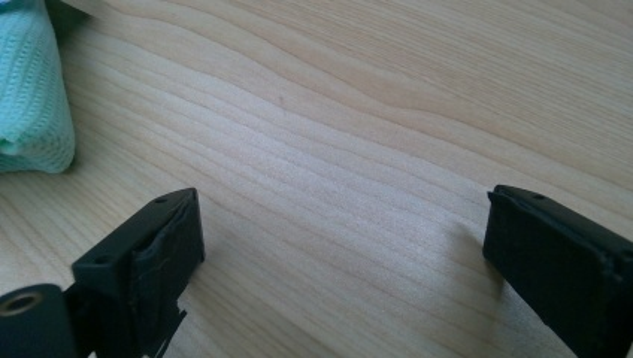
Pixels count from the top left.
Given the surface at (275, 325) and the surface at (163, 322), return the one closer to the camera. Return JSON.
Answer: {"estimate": "surface at (163, 322)"}
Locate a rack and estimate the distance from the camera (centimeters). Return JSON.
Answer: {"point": null, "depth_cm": null}
